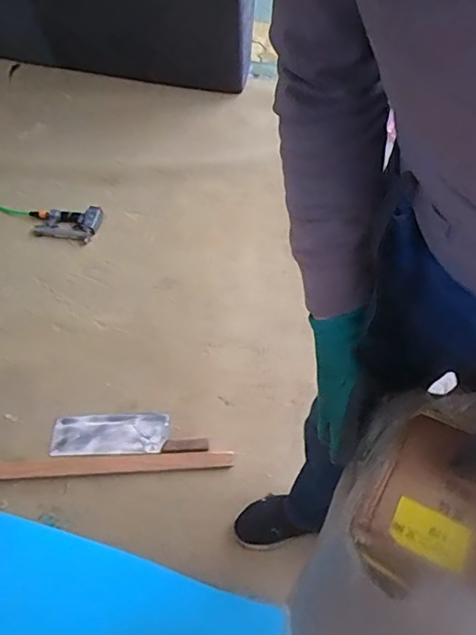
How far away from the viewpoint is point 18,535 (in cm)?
108.2

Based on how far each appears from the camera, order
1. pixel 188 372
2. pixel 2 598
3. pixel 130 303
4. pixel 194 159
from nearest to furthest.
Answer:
pixel 2 598, pixel 188 372, pixel 130 303, pixel 194 159

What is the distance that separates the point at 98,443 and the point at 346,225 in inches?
39.29

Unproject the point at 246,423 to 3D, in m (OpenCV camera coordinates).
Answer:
(0.022, 0.277, 1.258)

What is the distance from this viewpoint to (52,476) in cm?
118.2

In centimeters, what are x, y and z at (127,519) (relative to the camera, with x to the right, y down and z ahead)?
(-25.8, 47.2, 113.0)

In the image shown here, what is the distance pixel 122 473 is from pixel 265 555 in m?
0.40

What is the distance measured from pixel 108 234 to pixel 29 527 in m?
0.90

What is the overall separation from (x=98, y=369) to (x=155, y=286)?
1.048ft

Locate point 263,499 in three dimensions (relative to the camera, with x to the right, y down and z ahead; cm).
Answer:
(6.1, 44.1, 116.9)

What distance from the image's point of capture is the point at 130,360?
53.65 inches

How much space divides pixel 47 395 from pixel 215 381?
455mm

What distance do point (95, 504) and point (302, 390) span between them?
58.4 centimetres

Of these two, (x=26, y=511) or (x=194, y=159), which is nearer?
(x=26, y=511)

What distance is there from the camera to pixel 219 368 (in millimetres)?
1329

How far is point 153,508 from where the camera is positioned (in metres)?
1.15

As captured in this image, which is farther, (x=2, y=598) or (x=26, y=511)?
(x=26, y=511)

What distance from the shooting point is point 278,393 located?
1285 millimetres

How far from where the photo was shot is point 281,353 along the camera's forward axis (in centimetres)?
133.6

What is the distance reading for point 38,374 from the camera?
1.32m

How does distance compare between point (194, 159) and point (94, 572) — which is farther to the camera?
point (194, 159)

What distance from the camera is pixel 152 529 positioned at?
1118 millimetres

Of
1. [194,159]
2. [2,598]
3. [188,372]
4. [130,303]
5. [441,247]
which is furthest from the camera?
[194,159]
